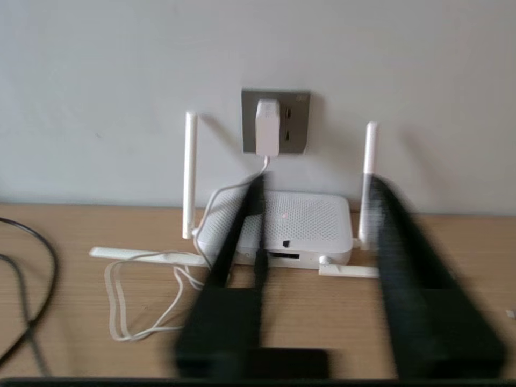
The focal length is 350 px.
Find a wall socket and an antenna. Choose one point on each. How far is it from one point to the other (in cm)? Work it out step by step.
Wall socket: at (293, 100), depth ~ 43.4 cm
Antenna: at (191, 116), depth ~ 44.2 cm
Difference across the image ~ 13.0 cm
Depth difference = 44.2 - 43.4 = 0.8 cm
Straight-line distance = sqrt(difference across the image**2 + depth difference**2) = sqrt(13.0**2 + 0.8**2) = 13.0 cm
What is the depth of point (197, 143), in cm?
47.4
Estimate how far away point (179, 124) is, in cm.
46.0
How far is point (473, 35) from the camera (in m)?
0.390
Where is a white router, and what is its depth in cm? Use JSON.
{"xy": [310, 241], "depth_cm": 44.8}
